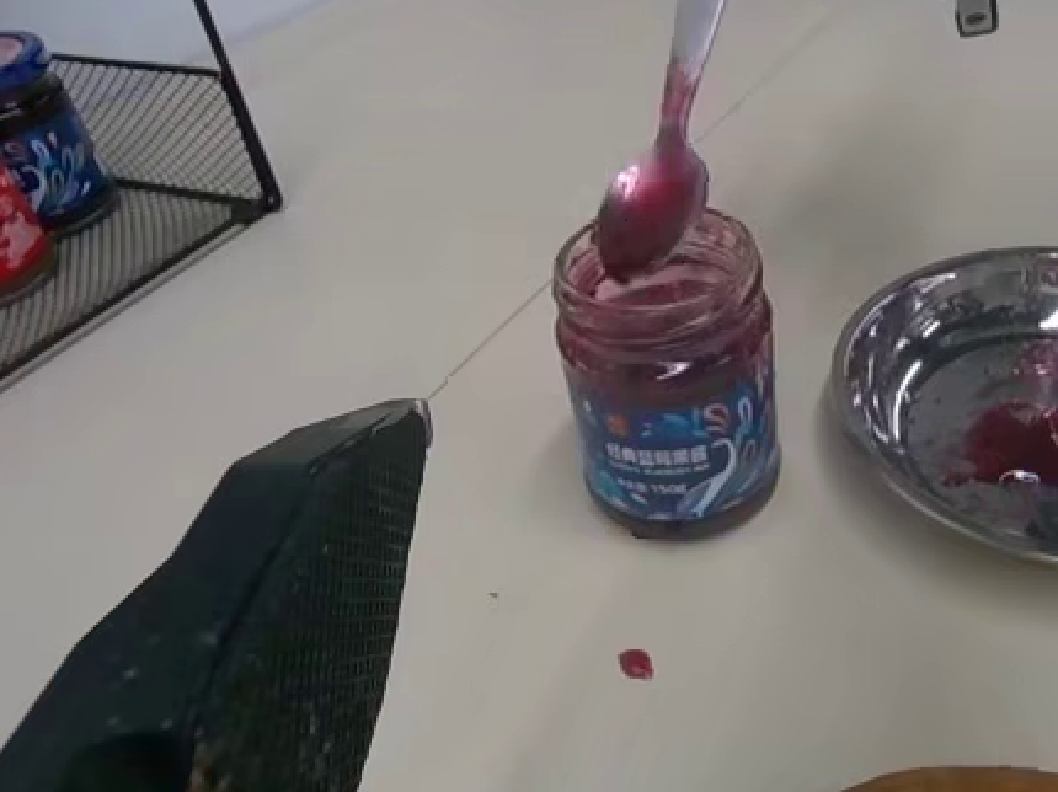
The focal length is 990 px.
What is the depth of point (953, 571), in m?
0.258
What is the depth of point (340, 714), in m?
0.076
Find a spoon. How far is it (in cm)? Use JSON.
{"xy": [653, 202], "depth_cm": 24.0}
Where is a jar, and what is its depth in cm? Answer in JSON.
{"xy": [665, 350], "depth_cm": 23.6}
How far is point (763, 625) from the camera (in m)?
0.252
